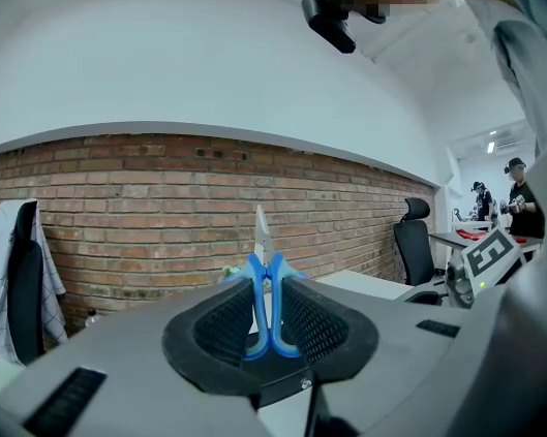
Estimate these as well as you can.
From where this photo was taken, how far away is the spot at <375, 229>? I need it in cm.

109.8

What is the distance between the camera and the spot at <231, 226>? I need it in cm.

65.9

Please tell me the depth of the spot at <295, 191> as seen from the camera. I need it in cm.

79.6

